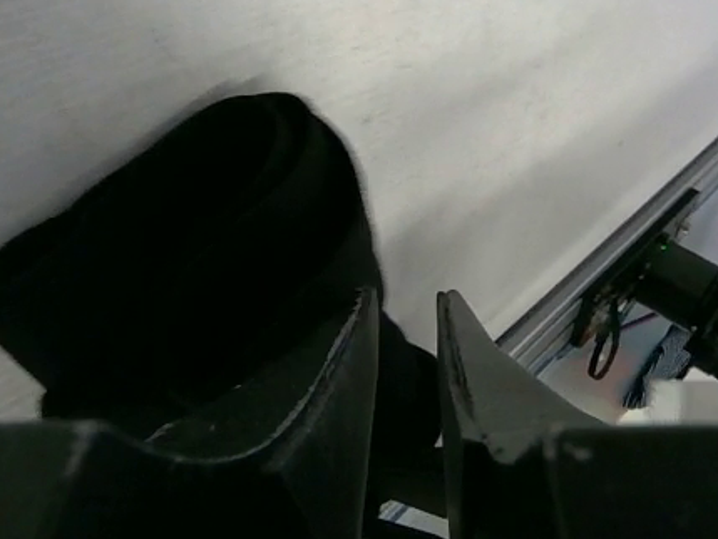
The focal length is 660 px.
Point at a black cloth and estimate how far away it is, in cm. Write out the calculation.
Pixel: (151, 297)
Opposite edges: (29, 371), (352, 162)
Apparent size = sqrt((352 - 29)**2 + (371 - 162)**2) = 385 px
Actual size ~ 8.1 cm
Depth = focal length * actual size / apparent size = 660 * 8.1 / 385 = 13.9 cm
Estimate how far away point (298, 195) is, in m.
0.144
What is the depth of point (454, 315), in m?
0.121
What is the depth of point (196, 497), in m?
0.044
